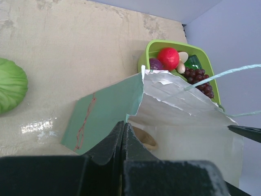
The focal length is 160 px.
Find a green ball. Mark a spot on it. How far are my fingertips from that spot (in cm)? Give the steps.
Where the fingertips would meet: pixel (124, 125), depth ≈ 14.8 cm
Green ball: pixel (12, 83), depth ≈ 25.5 cm
Forward = object depth − fingertip depth = 25.5 − 14.8 = 10.7 cm
Right of the fingertips ≈ -18.9 cm
Down from the fingertips ≈ -4.9 cm
Total distance = √(forward² + right² + down²) = √(10.7² + (-18.9)² + (-4.9)²) = 22.3 cm
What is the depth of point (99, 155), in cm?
7.5
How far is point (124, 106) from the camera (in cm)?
16.9
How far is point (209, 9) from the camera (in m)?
0.694
